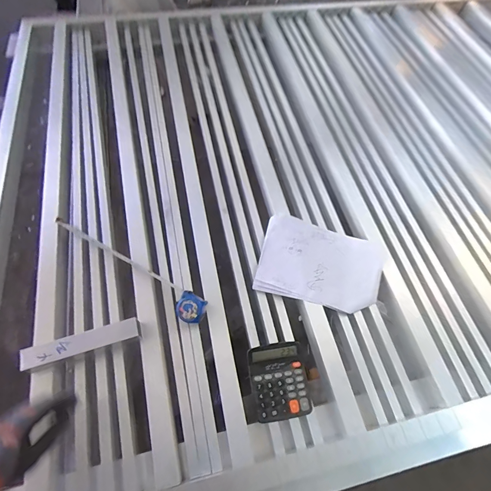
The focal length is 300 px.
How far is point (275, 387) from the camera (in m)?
0.61
